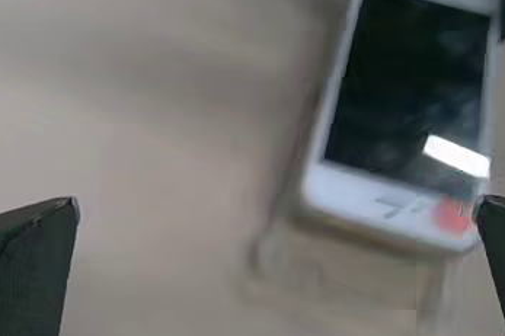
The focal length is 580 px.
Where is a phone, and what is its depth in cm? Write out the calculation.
Location: (399, 163)
Opposite edges: (325, 86), (491, 124)
Span in the image = √((491 − 325)² + (124 − 86)²) = 170 px
Real span ≈ 5.8 cm
Depth = focal length × real span / span in the image = 580 × 5.8 / 170 = 19.8 cm
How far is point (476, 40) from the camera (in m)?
0.215
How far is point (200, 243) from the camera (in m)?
0.173
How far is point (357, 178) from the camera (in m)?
0.184
